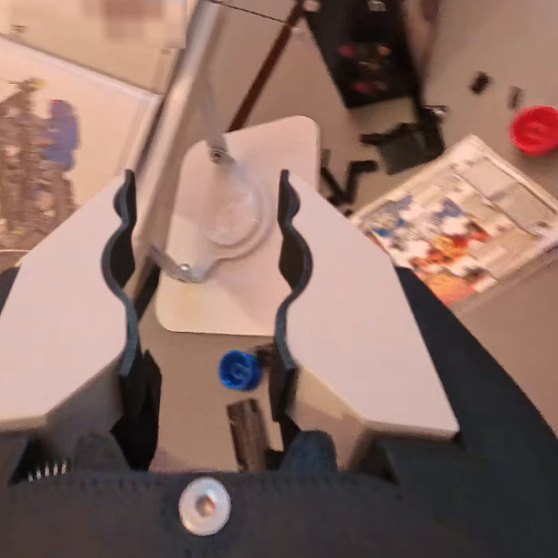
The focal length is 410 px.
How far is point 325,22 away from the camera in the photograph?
31.0cm

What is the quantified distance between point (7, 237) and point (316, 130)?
304mm

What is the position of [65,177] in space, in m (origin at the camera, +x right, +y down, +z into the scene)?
(-0.119, -0.057, 0.208)

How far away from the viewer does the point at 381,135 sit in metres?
0.373

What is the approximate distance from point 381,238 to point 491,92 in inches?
5.93

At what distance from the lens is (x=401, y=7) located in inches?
11.54

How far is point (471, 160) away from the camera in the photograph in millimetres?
343

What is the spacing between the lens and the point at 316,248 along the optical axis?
0.100 m

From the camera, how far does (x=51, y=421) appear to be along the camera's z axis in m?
0.061

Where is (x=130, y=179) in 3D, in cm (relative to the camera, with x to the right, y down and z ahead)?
(-4.6, -3.1, 11.8)

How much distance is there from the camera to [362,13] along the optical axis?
0.977ft

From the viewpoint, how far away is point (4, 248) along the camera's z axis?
20.2 cm

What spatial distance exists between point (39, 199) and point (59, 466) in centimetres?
18.5

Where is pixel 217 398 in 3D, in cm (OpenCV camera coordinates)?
(-5.6, 9.9, 37.1)

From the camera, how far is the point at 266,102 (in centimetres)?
45.2
